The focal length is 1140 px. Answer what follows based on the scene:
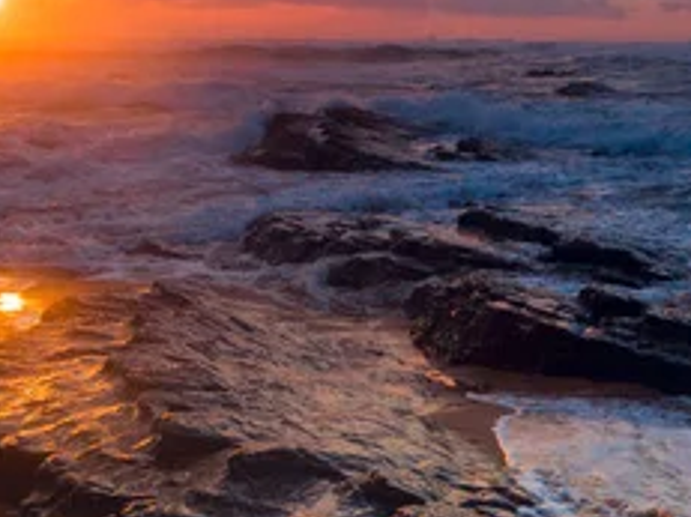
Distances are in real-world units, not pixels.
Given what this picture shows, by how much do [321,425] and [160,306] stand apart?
2223mm

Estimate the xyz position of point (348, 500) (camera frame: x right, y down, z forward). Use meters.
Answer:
(0.02, 0.92, 4.30)

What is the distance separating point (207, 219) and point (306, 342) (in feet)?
23.2

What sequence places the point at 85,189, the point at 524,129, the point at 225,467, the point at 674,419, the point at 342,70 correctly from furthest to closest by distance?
the point at 342,70, the point at 524,129, the point at 85,189, the point at 674,419, the point at 225,467

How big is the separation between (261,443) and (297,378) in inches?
59.6

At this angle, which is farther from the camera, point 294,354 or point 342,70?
point 342,70

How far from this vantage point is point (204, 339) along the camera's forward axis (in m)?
6.46

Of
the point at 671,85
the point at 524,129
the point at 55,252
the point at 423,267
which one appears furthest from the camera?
the point at 671,85

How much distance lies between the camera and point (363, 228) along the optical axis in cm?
1142

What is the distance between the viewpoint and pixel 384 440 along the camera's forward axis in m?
5.12

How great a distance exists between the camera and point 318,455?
182 inches

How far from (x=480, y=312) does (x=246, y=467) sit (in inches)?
140

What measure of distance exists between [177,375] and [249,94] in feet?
100.0

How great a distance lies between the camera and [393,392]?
6688 mm

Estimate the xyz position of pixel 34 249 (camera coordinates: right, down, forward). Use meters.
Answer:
(-3.17, -0.08, 12.13)

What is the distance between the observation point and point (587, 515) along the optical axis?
4.81m

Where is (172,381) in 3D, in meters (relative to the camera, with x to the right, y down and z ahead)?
(-0.80, 0.57, 5.40)

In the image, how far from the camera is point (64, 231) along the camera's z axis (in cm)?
1347

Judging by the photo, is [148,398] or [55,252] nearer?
[148,398]

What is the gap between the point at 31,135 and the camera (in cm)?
2286

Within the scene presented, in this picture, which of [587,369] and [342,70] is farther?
[342,70]

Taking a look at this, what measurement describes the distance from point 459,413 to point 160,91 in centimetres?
3009

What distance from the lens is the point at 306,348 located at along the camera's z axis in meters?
7.16
